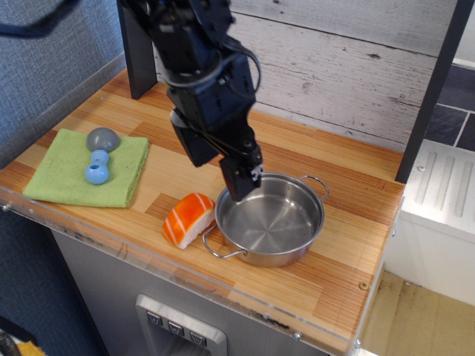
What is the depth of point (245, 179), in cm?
33.9
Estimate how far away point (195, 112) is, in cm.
30.6
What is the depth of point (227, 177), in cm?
32.5
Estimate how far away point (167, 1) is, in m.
0.278
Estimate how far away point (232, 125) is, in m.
0.310
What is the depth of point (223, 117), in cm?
31.6
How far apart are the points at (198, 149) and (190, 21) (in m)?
0.135
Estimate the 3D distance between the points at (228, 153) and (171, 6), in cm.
10.4
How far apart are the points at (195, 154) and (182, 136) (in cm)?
2.3
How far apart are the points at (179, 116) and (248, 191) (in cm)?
7.9
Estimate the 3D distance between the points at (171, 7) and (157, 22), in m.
0.017
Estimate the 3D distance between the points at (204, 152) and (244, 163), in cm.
7.9
